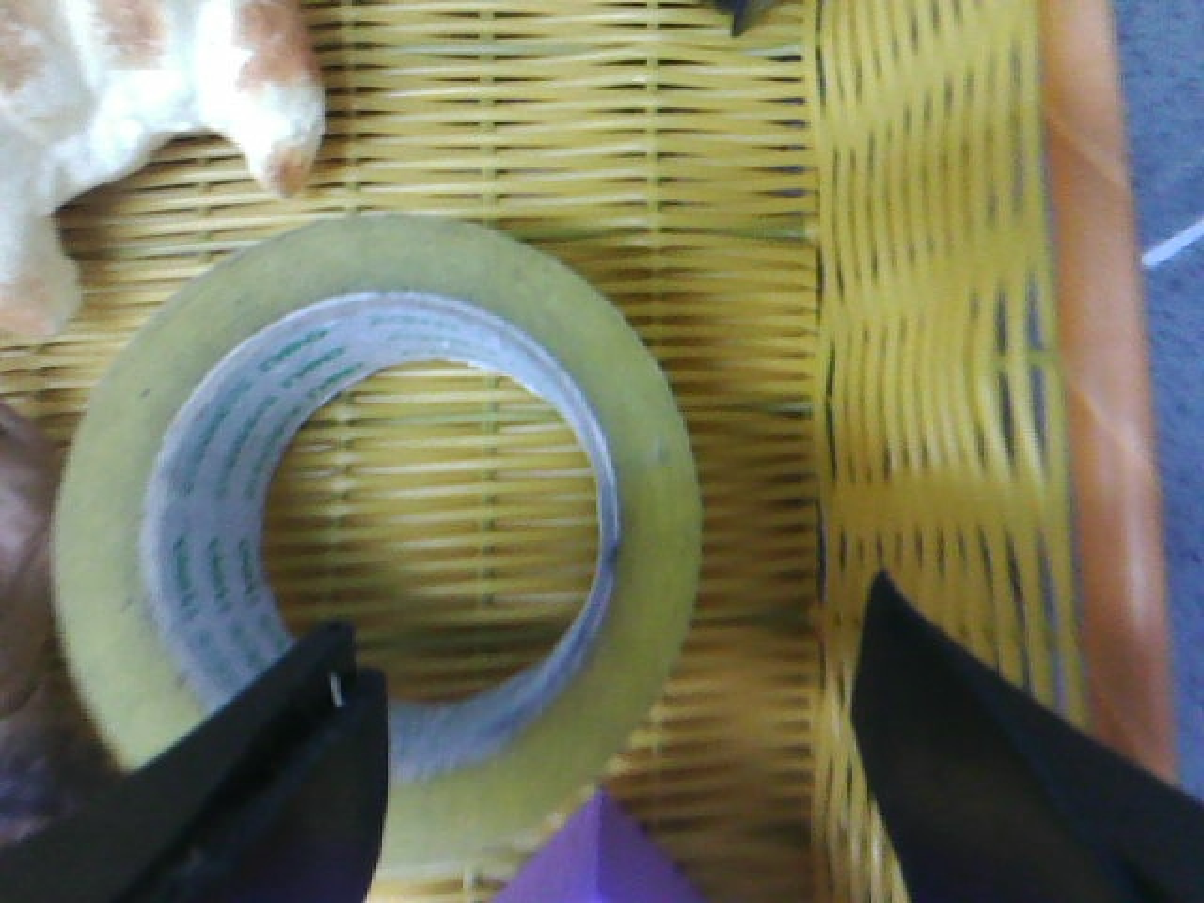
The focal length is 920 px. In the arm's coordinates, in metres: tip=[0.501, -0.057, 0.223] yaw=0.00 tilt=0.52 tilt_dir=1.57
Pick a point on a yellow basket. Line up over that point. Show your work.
Yellow basket: at (804, 198)
Spot straight below the gripper: (619, 655)
Offset right in the picture ≈ 0.047 m
Offset up in the picture ≈ 0.101 m
Picture right, in the arm's axes = (cos(yaw), sin(yaw)) = (cos(0.00), sin(0.00)) = (1.000, 0.000)
Picture up, in the arm's axes = (-sin(yaw), cos(yaw)) = (0.000, 1.000)
Move = offset right * picture right + offset up * picture up = 0.047 * (1.000, 0.000) + 0.101 * (0.000, 1.000) = (0.047, 0.101) m
New position = tip + move = (0.501, -0.057) + (0.047, 0.101) = (0.548, 0.044) m
Distance to move = sqrt(0.047^2 + 0.101^2) = 0.111 m
Lined up before the move (within 0.02 m)? 0.111 >= 0.02, so no
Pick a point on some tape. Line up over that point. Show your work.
Tape: at (170, 619)
Spot straight below the gripper: (619, 655)
Offset right in the picture ≈ -0.077 m
Offset up in the picture ≈ 0.008 m
Picture right, in the arm's axes = (cos(yaw), sin(yaw)) = (cos(0.00), sin(0.00)) = (1.000, 0.000)
Picture up, in the arm's axes = (-sin(yaw), cos(yaw)) = (0.000, 1.000)
Move = offset right * picture right + offset up * picture up = -0.077 * (1.000, 0.000) + 0.008 * (0.000, 1.000) = (-0.077, 0.008) m
New position = tip + move = (0.501, -0.057) + (-0.077, 0.008) = (0.424, -0.049) m
Distance to move = sqrt((-0.077)^2 + 0.008^2) = 0.077 m
Lined up before the move (within 0.02 m)? 0.077 >= 0.02, so no
